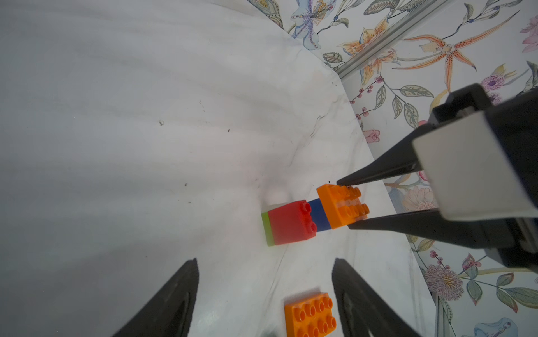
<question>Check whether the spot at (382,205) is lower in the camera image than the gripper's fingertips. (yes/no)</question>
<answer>No</answer>
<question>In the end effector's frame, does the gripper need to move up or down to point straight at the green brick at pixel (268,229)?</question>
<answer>Down</answer>
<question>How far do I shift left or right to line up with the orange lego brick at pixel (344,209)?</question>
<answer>Right: 5.6 cm</answer>
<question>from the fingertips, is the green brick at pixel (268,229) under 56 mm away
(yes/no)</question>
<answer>No</answer>
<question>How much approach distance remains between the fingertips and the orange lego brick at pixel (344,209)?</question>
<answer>4.5 cm</answer>
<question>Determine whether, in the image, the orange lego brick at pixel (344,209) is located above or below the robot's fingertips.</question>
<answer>Above</answer>
